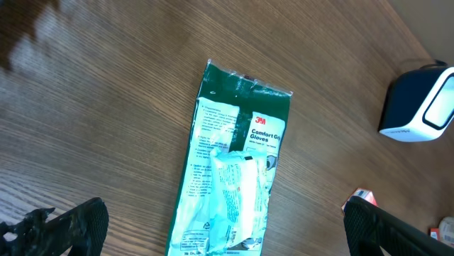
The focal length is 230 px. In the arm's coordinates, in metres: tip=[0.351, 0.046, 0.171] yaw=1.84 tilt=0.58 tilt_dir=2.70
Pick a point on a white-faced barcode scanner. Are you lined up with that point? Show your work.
White-faced barcode scanner: at (418, 109)
Going straight down, the gripper lands at: (162, 154)
Gap right in the image ≈ 0.378 m
Gap up in the image ≈ 0.059 m
Image right, in the arm's axes = (cos(yaw), sin(yaw)) = (cos(1.84), sin(1.84)) = (-0.266, 0.964)
Image up, in the arm's axes = (-sin(yaw), cos(yaw)) = (-0.964, -0.266)
Move = gap right * image right + gap up * image up = 0.378 * (-0.266, 0.964) + 0.059 * (-0.964, -0.266) = (-0.157, 0.349) m
Target = tip + move = (0.351, 0.046) + (-0.157, 0.349) = (0.194, 0.395) m
Distance to move = sqrt((-0.157)^2 + 0.349^2) = 0.383 m
Lined up (within 0.02 m)? 0.383 >= 0.02, so no
